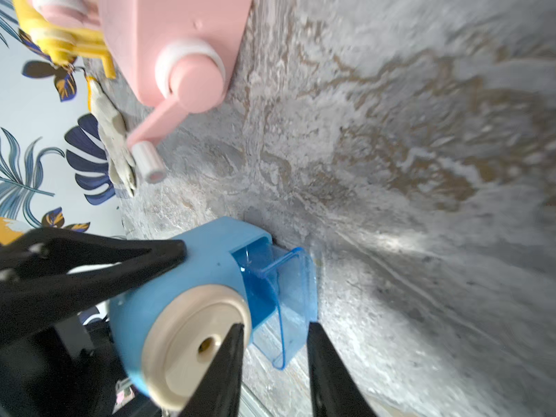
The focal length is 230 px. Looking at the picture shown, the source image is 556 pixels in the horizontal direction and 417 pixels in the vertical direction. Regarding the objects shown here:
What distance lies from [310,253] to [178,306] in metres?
0.068

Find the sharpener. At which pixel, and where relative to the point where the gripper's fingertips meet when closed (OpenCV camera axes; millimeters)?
[189,274], offset (-42, -21, 13)

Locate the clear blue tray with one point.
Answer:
(279, 285)

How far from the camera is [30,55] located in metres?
0.478

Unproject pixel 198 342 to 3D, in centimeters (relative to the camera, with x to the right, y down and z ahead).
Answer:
(-3.4, 5.3, 10.0)

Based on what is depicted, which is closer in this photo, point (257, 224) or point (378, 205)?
point (378, 205)

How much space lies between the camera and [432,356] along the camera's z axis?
91mm

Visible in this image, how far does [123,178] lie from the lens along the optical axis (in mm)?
408

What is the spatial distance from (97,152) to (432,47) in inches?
27.43

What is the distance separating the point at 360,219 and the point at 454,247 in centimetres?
3.3

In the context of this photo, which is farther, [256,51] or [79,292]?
[256,51]

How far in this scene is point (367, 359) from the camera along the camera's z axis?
0.115 metres

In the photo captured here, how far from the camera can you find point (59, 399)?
111 mm

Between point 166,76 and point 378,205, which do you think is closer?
point 378,205

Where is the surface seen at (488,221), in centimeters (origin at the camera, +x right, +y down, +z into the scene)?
(6.3, 0.3, 6.9)

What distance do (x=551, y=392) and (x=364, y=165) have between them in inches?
3.29

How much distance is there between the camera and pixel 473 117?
66mm

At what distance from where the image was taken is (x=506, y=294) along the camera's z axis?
7.0 cm

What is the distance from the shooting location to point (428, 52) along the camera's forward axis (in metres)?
0.070
